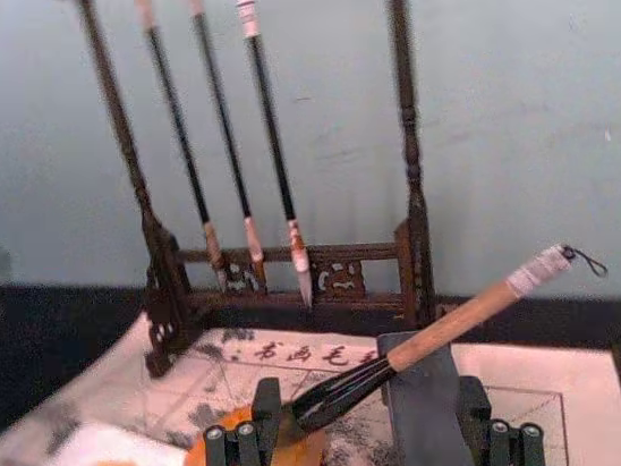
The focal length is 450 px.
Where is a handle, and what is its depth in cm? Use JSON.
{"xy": [541, 269], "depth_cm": 23.0}
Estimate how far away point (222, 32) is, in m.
0.448
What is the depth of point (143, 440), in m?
0.336
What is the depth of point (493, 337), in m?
0.394
